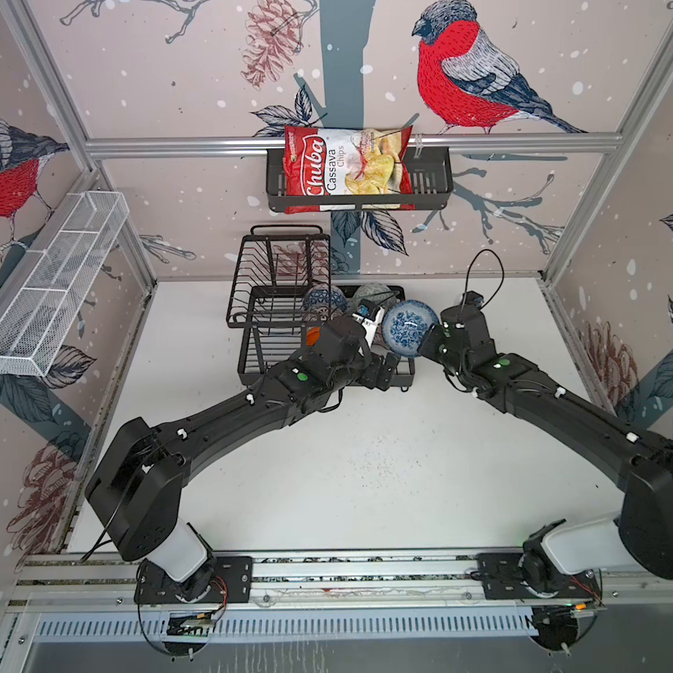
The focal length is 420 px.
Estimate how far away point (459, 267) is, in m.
1.284
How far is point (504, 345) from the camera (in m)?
1.099
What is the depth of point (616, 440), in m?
0.471
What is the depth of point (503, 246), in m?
1.232
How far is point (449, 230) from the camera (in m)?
1.191
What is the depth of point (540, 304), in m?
1.205
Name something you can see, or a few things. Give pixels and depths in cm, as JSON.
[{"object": "grey green patterned bowl", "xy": [373, 291], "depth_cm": 112.9}, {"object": "dark blue patterned bowl", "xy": [325, 300], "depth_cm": 114.0}]
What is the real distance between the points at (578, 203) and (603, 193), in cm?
6.1
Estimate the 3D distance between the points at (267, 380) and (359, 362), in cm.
18.6
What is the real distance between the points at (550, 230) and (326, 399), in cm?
91.3
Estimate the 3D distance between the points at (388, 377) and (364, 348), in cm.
12.7
